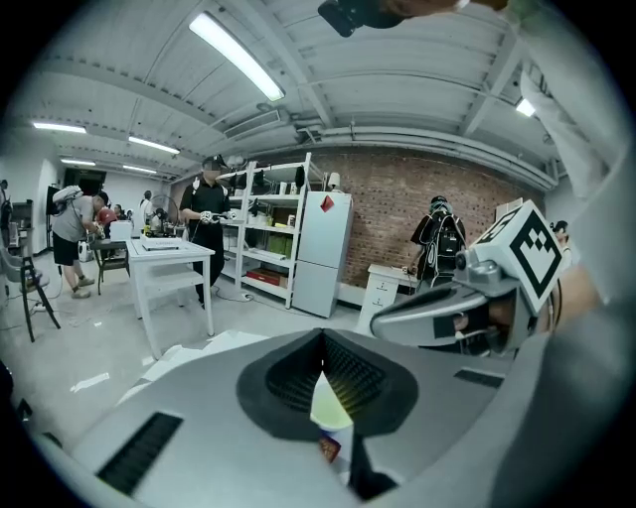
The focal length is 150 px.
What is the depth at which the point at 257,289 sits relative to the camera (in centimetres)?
226.6

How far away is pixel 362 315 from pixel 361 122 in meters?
2.74

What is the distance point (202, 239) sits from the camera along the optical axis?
1357 mm

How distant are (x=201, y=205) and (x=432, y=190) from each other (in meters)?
2.81

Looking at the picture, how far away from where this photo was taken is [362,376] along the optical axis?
70 mm

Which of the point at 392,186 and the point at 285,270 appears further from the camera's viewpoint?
the point at 285,270

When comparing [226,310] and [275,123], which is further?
[275,123]

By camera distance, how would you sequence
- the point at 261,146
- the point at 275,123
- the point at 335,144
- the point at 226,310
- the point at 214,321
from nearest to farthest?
the point at 214,321, the point at 226,310, the point at 275,123, the point at 335,144, the point at 261,146

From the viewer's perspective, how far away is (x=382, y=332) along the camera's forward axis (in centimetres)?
14.0

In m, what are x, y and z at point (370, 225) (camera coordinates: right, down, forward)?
(0.746, -0.400, 2.025)

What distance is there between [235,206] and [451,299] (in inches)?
123.55

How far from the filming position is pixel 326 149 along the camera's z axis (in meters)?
2.16

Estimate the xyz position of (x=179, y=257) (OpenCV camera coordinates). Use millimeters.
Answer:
(-912, 23, 786)

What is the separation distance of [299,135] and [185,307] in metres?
2.85

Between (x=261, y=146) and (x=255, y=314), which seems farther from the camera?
(x=261, y=146)

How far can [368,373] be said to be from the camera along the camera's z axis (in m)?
0.07

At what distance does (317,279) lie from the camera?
5.621ft

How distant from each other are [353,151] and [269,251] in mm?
2018

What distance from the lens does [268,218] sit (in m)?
2.03

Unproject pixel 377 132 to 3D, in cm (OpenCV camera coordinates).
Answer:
(76.5, -155.7, 152.6)

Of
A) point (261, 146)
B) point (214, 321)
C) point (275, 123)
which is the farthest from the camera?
point (261, 146)

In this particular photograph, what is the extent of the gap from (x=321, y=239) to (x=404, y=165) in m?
1.62

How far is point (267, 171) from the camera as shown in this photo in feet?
6.15
